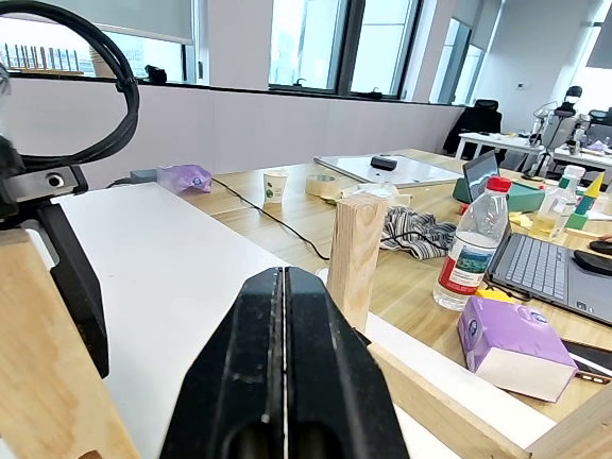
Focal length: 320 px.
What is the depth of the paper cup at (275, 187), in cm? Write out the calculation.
True size: about 7.9 cm
Edge pixels: (275, 170), (275, 202)
Size in the image = 202 - 170 = 32 px
Depth = focal length * true size / size in the image = 320 * 7.9 / 32 = 79.0 cm
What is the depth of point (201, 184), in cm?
89.1
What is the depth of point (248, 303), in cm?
7.6
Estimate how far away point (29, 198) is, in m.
0.113
